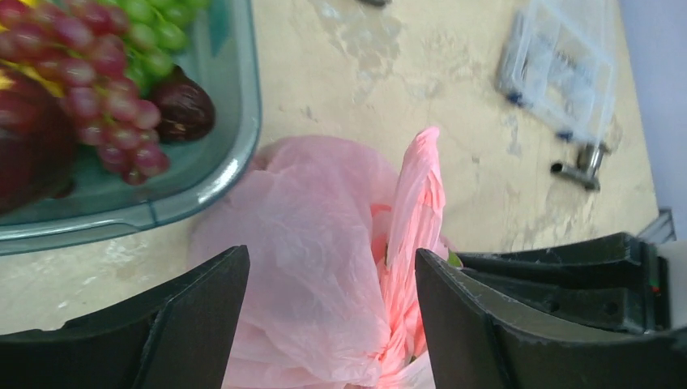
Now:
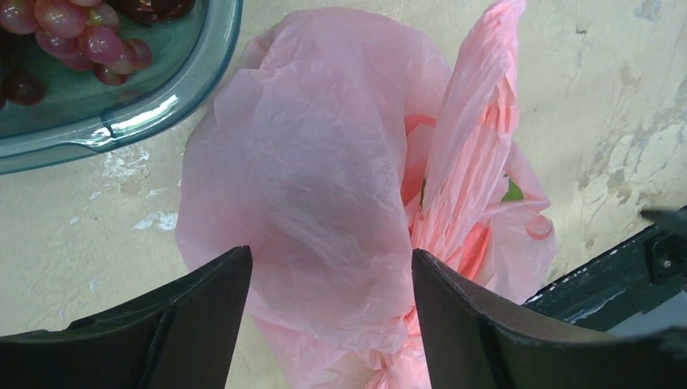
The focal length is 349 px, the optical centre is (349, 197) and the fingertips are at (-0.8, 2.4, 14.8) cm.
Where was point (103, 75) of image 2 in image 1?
[128, 177]
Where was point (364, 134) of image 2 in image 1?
[344, 210]
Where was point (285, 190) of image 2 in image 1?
[289, 248]
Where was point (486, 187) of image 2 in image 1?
[430, 247]
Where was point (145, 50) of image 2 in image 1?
[167, 160]
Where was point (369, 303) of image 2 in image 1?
[353, 337]
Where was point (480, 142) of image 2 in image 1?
[422, 216]
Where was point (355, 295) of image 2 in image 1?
[342, 328]
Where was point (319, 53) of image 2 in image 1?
[311, 160]
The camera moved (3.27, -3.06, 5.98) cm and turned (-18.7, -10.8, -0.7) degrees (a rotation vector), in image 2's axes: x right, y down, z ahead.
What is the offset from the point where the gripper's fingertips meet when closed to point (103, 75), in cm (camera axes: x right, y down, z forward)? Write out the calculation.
In image 1: (128, 177)
Lens distortion: small
With the camera's turn undone = (128, 177) rotated by (18.7, 10.8, 0.7) degrees = (200, 62)
Shift in x = 200 - 103 = 97 px
Pixels from centre = 200 - 349 = -149 px
Depth = (focal length × move right - pixels from centre × move ahead) / shift = (349 × 3.27 - (-149) × 5.98) / 97 = (1141.23 - (-891.02)) / 97 = 2032.25 / 97 = 21.0 cm
Right of the camera ≈ -15.0 cm
Down from the camera ≈ -7.4 cm
Offset = (right, down, depth) - fingertips = (-15.0, -7.4, 21.0) - (-0.8, 2.4, 14.8) = (-14.2, -9.8, 6.2) cm
Between the fingers? no
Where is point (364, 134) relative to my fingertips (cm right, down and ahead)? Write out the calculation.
In image 1: (344, 210)
Lens distortion: small
With the camera's turn undone = (344, 210) rotated by (18.7, 10.8, 0.7) degrees = (413, 92)
Shift in x = 413 - 364 = 49 px
Pixels from centre = 413 - 349 = 64 px
Depth = (focal length × move right - pixels from centre × move ahead) / shift = (349 × 3.27 - 64 × 5.98) / 49 = (1141.23 - 382.72) / 49 = 758.51 / 49 = 15.5 cm
Right of the camera = (x - centre x) × depth / focal length = (364 - 349) × 15.5 / 349 = 0.7 cm
Down from the camera = (y - centre y) × depth / focal length = (134 - 197) × 15.5 / 349 = -2.8 cm
Offset = (right, down, depth) - fingertips = (0.7, -2.8, 15.5) - (-0.8, 2.4, 14.8) = (1.5, -5.2, 0.7) cm
Between the fingers? no
